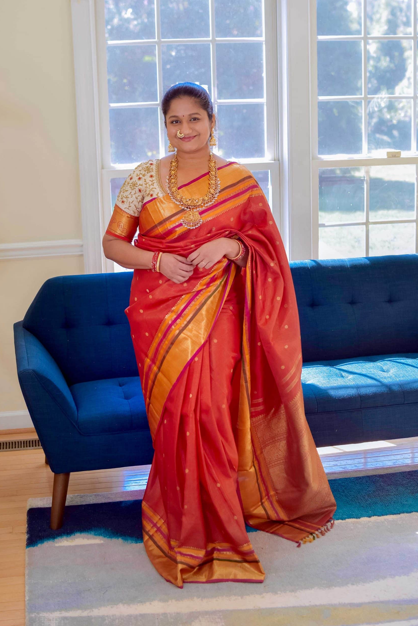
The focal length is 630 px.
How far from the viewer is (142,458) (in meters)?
2.41

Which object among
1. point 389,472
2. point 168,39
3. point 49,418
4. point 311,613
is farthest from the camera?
point 168,39

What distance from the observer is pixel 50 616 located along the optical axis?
1.87 metres

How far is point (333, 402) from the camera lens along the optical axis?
2485mm

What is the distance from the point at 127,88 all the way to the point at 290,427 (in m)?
2.03

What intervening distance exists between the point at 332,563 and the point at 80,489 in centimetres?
117

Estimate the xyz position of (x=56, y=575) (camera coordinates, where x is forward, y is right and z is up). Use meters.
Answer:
(2.08, -0.50, -0.87)

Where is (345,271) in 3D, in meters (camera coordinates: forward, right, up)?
(3.12, 0.68, 0.21)

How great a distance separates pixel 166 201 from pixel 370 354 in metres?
1.41

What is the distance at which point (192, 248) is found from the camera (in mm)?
2184

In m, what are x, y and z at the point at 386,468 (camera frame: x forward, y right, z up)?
(2.82, 0.80, -0.70)

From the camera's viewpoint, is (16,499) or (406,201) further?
(406,201)

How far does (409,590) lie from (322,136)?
2.39 metres

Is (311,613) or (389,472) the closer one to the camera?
(311,613)

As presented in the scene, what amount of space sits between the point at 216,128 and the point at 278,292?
0.85m

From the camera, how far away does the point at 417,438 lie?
3225mm

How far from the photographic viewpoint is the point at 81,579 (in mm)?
2051

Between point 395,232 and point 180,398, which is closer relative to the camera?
point 180,398

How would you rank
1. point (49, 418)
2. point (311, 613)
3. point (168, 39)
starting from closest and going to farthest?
point (311, 613) < point (49, 418) < point (168, 39)

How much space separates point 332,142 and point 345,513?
2.03 meters

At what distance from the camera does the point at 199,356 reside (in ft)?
6.98

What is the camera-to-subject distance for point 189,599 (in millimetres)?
1925

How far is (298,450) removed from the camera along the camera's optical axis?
88.7 inches
